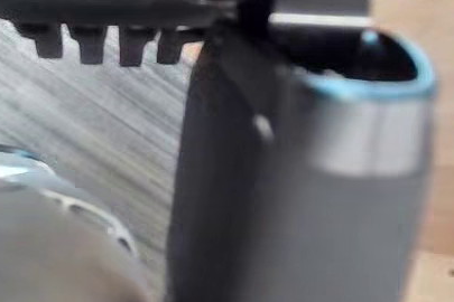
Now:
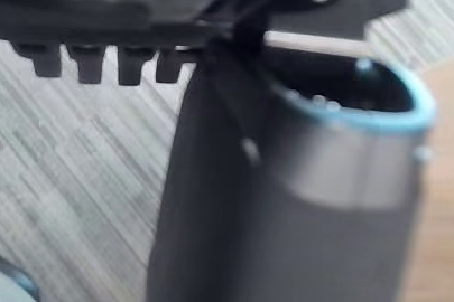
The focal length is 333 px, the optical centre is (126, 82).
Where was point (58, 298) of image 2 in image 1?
[56, 158]
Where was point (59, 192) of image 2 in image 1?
[31, 81]
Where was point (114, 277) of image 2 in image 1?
[97, 134]
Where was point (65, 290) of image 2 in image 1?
[60, 151]
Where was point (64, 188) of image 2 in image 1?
[34, 77]
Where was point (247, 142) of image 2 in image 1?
on the gripper
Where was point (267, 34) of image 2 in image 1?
moved
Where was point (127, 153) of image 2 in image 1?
hidden
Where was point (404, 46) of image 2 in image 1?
out of view
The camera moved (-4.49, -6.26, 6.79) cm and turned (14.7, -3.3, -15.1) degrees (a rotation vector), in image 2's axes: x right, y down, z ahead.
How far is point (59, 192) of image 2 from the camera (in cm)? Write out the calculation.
Match in image 1: (31, 81)
Lens distortion: small
With the camera's turn undone = (31, 81) rotated by (-14.7, 3.3, 15.1) degrees = (42, 144)
Parallax in y = 144 - 192 = -48 px
Pixels from centre = 144 - 82 = 62 px
Depth = (focal length * move down - pixels from centre * move ahead) / parallax = (333 * (-6.26) - 62 * 6.79) / (-48) = (-2084.58 - 420.98) / (-48) = -2505.56 / (-48) = 52.2 cm
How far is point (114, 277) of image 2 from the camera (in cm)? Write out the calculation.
Match in image 1: (97, 134)
Lens distortion: small
With the camera's turn undone = (97, 134) rotated by (-14.7, 3.3, 15.1) degrees = (90, 218)
Parallax in y = 218 - 277 = -59 px
Pixels from centre = 218 - 82 = 136 px
Depth = (focal length * move down - pixels from centre * move ahead) / parallax = (333 * (-6.26) - 136 * 6.79) / (-59) = (-2084.58 - 923.44) / (-59) = -3008.02 / (-59) = 51.0 cm
